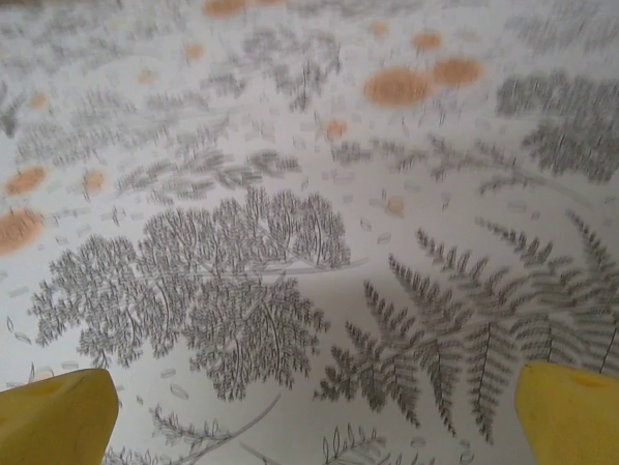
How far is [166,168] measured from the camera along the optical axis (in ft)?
0.781

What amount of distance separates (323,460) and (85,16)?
40.2 centimetres

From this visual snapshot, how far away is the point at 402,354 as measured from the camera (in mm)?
164

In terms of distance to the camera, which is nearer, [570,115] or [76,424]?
[76,424]

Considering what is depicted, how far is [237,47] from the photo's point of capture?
0.990ft

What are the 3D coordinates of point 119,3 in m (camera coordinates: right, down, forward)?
(-0.172, -0.207, 0.362)

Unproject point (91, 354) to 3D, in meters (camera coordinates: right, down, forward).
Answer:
(-0.097, 0.054, 0.178)

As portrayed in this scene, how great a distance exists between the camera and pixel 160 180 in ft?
0.764

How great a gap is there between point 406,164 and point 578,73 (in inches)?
5.19

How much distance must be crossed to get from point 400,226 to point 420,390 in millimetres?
77

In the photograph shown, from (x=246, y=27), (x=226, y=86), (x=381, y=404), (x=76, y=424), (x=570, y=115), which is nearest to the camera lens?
(x=76, y=424)

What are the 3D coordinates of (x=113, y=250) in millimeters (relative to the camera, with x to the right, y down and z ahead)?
(-102, 9, 209)

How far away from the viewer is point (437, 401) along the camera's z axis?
6.00 inches

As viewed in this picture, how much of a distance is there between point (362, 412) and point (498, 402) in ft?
0.167

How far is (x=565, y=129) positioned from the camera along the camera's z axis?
0.222 metres

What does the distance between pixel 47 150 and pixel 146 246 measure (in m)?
0.116

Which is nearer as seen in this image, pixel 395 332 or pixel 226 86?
pixel 395 332

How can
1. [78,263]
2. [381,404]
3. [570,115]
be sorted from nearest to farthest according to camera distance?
1. [381,404]
2. [78,263]
3. [570,115]

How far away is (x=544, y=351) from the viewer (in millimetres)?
158

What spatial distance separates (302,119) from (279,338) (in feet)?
0.452

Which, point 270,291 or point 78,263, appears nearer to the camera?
point 270,291

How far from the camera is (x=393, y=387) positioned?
0.157m

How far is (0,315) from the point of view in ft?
0.636
